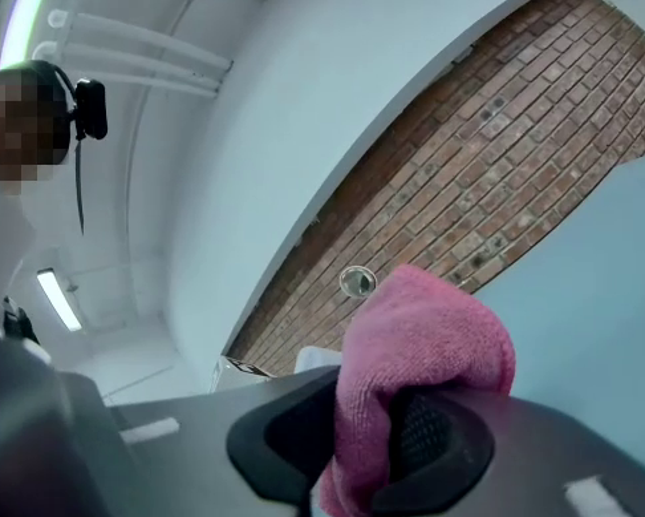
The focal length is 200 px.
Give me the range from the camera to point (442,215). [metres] 0.600 meters or so.
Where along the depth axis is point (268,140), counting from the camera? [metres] Estimated at 0.911 meters.
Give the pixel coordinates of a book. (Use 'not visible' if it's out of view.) not visible
